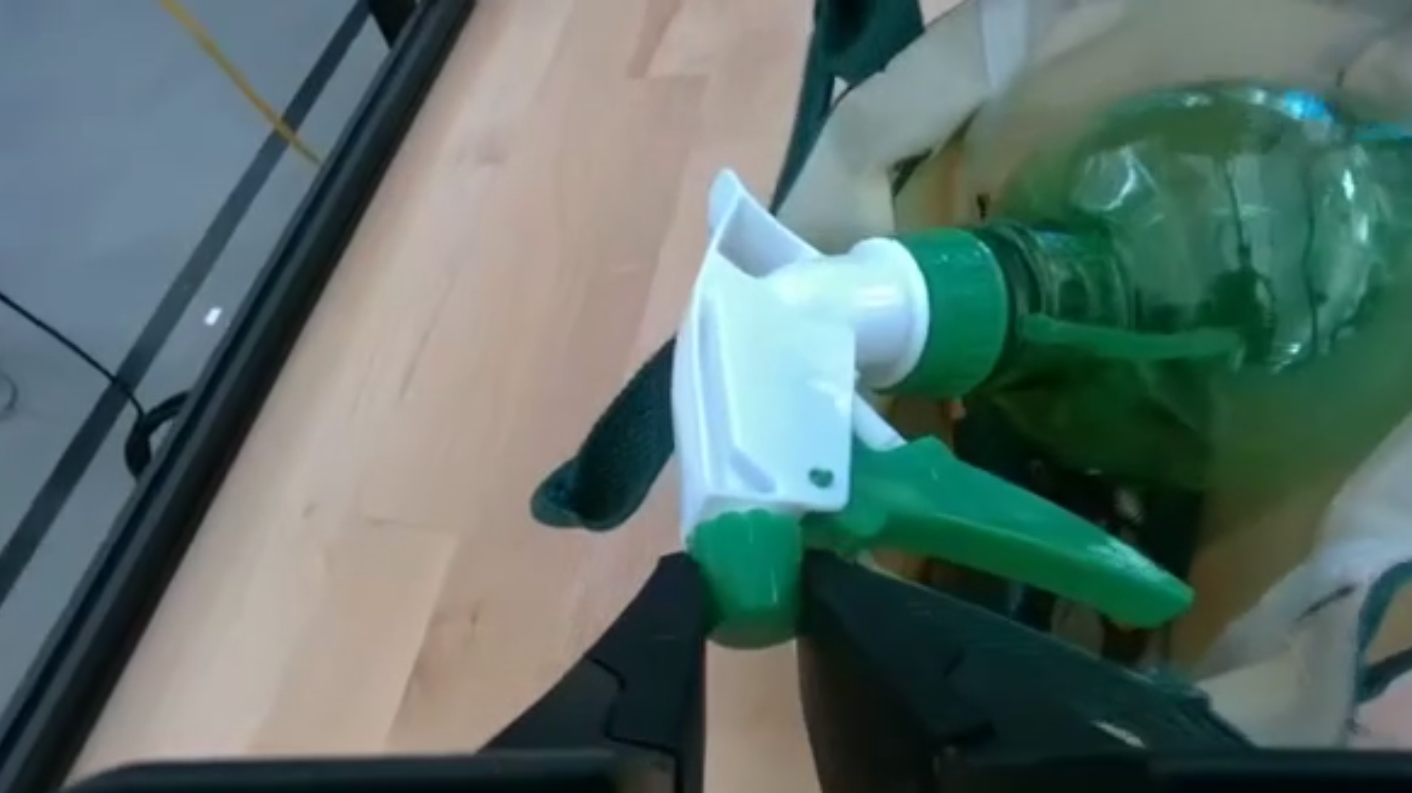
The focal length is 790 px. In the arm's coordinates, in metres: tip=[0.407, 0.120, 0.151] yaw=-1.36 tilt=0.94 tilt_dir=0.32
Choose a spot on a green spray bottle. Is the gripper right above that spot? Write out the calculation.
Green spray bottle: pixel (1194, 221)
Spot straight below the gripper: (738, 580)
Offset right in the picture: about 0.085 m
Offset up in the picture: about 0.066 m
Picture right, in the arm's axes = (cos(yaw), sin(yaw)) = (cos(-1.36), sin(-1.36)) = (0.209, -0.978)
Picture up, in the arm's axes = (-sin(yaw), cos(yaw)) = (0.978, 0.209)
Move = offset right * picture right + offset up * picture up = 0.085 * (0.209, -0.978) + 0.066 * (0.978, 0.209) = (0.082, -0.069) m
New position = tip + move = (0.407, 0.120) + (0.082, -0.069) = (0.489, 0.051) m
Distance to move = sqrt(0.082^2 + (-0.069)^2) = 0.107 m
Lined up (within 0.02 m)? 0.107 >= 0.02, so no
